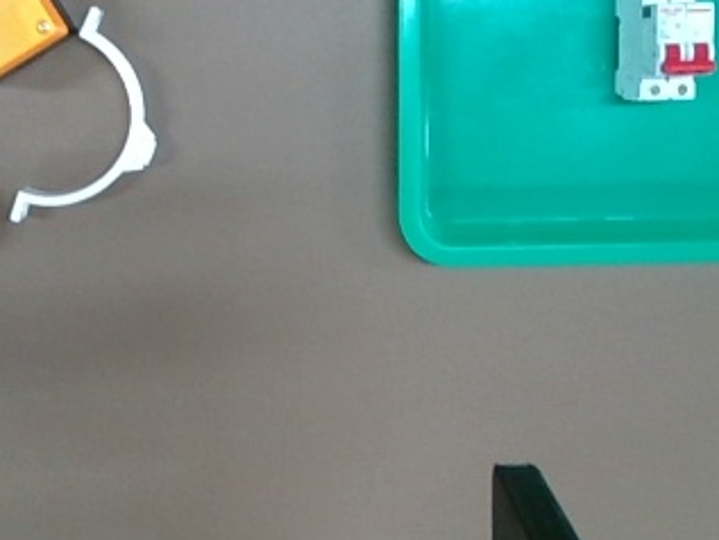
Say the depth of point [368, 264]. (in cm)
~61.8 cm
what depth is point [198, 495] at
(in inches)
~25.6 in
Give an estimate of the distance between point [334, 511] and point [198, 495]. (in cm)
~9.9 cm
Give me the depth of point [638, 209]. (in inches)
~24.6 in
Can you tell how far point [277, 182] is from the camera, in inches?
~23.5 in
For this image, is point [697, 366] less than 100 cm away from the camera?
yes
